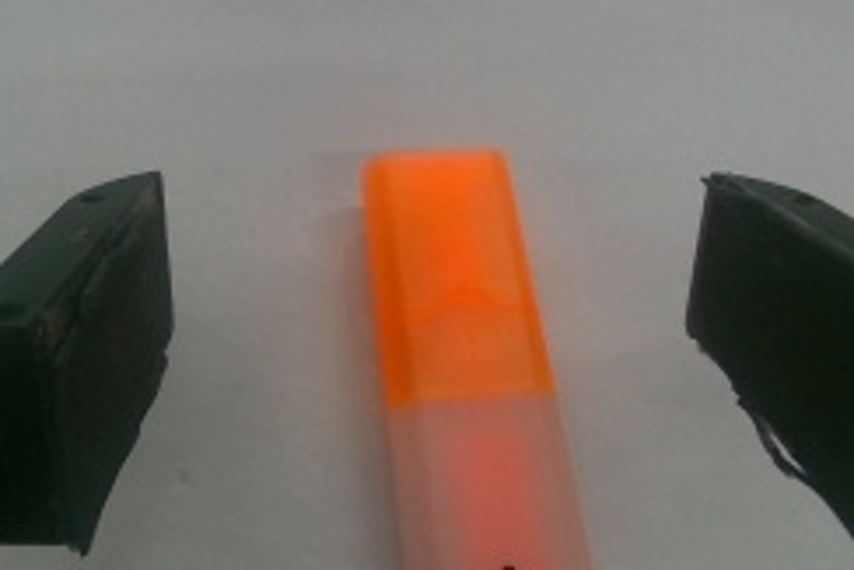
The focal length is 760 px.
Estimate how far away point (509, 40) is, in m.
0.156
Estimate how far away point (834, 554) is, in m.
0.116
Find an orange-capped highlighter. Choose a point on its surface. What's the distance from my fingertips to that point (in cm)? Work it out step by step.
Where the fingertips would meet: pixel (421, 223), depth ≈ 11.2 cm
Orange-capped highlighter: pixel (495, 550), depth ≈ 9.8 cm
Ahead = object depth - fingertip depth = 9.8 - 11.2 = -1.4 cm
Right of the fingertips ≈ 0.8 cm
Down from the fingertips ≈ 4.2 cm
Straight-line distance = √(ahead² + right² + down²) = √((-1.4)² + 0.8² + 4.2²) = 4.5 cm
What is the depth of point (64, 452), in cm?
6.7
